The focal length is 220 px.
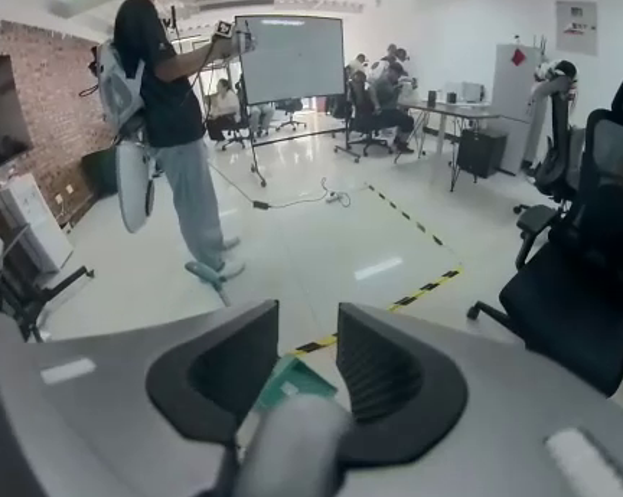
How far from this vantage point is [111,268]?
1.37 metres

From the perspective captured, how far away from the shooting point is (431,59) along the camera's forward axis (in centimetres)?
253.5

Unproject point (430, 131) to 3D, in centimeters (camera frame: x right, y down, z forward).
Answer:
(225.8, -208.6, 335.3)

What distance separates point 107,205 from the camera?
2.21 m

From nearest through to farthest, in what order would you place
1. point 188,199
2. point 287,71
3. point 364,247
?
1. point 188,199
2. point 364,247
3. point 287,71

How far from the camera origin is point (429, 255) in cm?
131.6

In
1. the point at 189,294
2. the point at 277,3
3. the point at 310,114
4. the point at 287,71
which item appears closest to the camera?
the point at 189,294

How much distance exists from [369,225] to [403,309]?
71.4 cm

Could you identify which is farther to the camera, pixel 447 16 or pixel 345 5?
pixel 345 5

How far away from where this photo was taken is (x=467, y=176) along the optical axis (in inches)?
82.82

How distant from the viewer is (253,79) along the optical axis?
5.520ft

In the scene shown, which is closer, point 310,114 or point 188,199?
point 188,199

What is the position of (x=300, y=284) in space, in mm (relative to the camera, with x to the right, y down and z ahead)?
(-61, 206, 1251)

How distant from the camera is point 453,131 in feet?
9.70

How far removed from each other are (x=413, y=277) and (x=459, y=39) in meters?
3.73

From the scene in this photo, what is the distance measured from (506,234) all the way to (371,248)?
1110 millimetres

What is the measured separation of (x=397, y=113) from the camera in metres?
2.44

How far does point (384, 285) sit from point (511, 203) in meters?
1.67

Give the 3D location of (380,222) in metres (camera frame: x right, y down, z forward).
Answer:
(0.525, -0.188, 1.614)

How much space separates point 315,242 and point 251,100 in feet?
5.23

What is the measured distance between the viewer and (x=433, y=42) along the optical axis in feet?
7.65

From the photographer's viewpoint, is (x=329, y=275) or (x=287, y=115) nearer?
(x=329, y=275)

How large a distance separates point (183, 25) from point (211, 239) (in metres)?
6.63
